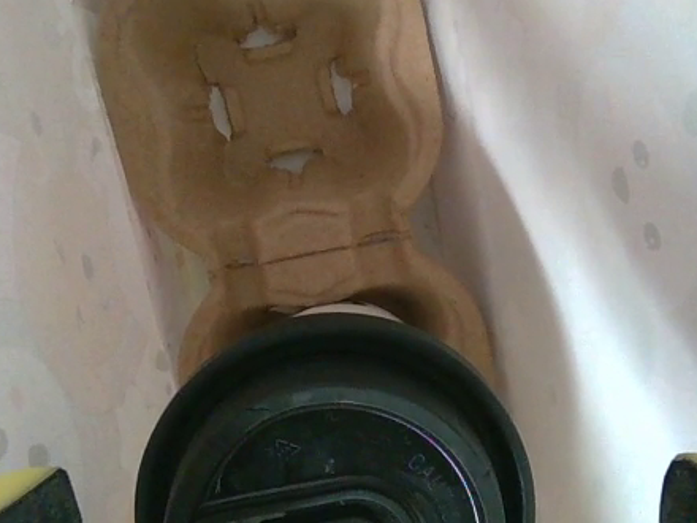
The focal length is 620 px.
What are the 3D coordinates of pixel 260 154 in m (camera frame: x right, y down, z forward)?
(-0.034, -0.041, 0.238)

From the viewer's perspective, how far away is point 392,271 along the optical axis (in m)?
0.21

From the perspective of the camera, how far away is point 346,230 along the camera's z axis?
0.21 metres

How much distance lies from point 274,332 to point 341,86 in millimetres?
132

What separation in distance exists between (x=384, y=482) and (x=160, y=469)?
0.153 ft

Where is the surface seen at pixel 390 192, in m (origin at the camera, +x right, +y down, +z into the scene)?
(0.014, -0.024, 0.212)

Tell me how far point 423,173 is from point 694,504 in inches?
5.57

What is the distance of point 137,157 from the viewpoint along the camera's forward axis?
0.20m

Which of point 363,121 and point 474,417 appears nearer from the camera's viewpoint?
point 474,417

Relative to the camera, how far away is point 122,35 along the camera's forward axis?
0.643 feet

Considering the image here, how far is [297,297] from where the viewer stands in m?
0.21

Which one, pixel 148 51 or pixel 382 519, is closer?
pixel 382 519

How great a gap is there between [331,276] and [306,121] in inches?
2.57

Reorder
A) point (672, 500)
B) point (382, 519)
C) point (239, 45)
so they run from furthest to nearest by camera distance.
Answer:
point (239, 45) → point (382, 519) → point (672, 500)

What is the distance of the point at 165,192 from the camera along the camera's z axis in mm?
207

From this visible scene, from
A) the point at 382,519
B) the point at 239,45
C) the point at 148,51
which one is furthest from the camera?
the point at 239,45

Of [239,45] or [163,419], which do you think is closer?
[163,419]

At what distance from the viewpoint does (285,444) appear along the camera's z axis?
4.90 inches

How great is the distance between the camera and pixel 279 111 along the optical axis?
0.776 feet

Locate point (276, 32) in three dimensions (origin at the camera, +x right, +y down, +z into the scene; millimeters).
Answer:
(-27, -85, 228)

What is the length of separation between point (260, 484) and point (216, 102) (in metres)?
0.16

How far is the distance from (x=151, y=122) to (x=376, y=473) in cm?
13.7

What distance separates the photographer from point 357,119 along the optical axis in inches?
9.25
